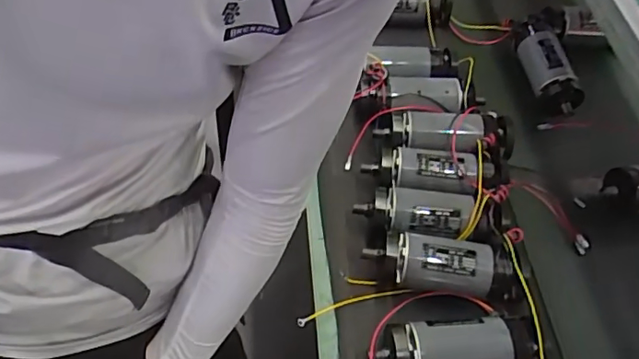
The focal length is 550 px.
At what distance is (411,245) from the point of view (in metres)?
0.762

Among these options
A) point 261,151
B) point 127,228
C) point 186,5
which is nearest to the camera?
point 186,5

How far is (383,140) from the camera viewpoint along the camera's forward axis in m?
0.895

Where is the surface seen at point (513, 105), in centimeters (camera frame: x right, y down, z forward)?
(33.4, -12.8, 95.1)

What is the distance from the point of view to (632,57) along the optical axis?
1.916 feet

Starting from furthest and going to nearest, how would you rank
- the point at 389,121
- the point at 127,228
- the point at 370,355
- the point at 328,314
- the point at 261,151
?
the point at 389,121 → the point at 328,314 → the point at 370,355 → the point at 127,228 → the point at 261,151

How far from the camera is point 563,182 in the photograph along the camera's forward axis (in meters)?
0.906

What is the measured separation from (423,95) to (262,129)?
59.8cm

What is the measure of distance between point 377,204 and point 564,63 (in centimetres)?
43.6

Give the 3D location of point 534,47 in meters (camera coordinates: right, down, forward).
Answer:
(0.388, -0.239, 0.996)

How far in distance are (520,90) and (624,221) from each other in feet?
0.934

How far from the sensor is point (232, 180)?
0.436 m

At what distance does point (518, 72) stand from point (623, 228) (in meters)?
0.334

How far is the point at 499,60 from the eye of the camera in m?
1.019

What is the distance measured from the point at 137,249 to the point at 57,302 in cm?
7.6

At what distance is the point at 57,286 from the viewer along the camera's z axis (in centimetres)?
45.3

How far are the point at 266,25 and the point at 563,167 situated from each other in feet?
2.487

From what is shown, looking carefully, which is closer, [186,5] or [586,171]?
[186,5]

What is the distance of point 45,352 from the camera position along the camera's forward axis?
1.658 ft

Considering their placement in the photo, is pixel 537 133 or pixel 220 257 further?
pixel 537 133

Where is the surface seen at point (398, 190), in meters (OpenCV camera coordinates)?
(0.119, 0.016, 0.831)

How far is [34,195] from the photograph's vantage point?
383mm

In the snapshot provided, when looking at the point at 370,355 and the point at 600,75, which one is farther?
the point at 600,75
